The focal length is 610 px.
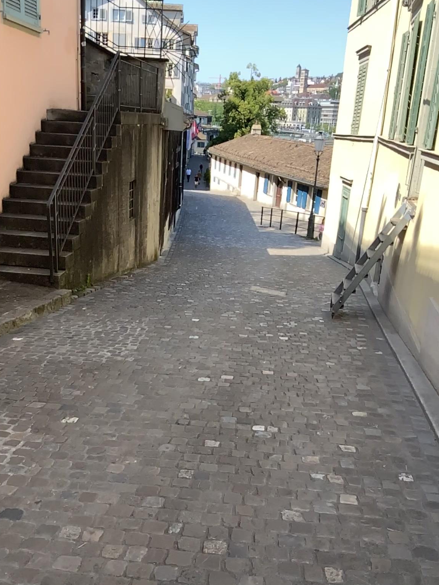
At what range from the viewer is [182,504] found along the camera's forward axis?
273cm

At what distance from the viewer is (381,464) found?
3.25 meters

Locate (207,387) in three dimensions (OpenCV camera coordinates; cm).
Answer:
(-9, 70, 440)

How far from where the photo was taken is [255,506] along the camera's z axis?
2.73 meters

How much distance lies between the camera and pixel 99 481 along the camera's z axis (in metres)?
2.91

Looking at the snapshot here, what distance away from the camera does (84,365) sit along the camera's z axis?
15.8ft

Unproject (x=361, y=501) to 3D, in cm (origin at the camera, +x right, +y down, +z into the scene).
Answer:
(67, 98, 283)

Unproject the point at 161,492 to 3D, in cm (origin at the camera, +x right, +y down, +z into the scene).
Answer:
(-27, 95, 282)

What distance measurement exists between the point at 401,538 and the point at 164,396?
203 centimetres

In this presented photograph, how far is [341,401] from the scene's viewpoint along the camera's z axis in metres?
4.22

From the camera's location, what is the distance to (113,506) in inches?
105

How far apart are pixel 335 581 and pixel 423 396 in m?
2.43

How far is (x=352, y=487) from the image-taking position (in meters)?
2.98

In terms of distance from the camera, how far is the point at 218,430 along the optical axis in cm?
361
